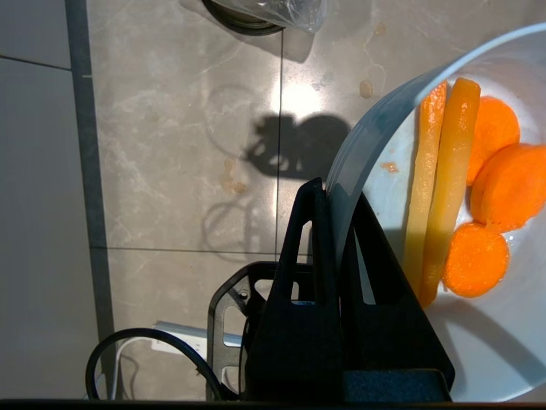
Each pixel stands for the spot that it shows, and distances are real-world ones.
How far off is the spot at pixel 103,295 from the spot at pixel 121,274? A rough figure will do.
Around 7 cm.
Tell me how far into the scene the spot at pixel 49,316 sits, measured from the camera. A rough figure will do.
Around 61 cm.
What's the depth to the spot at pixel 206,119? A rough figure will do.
Around 75 cm.
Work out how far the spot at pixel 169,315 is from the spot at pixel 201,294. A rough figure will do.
Around 9 cm.
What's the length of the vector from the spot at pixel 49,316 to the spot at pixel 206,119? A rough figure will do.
Around 44 cm.
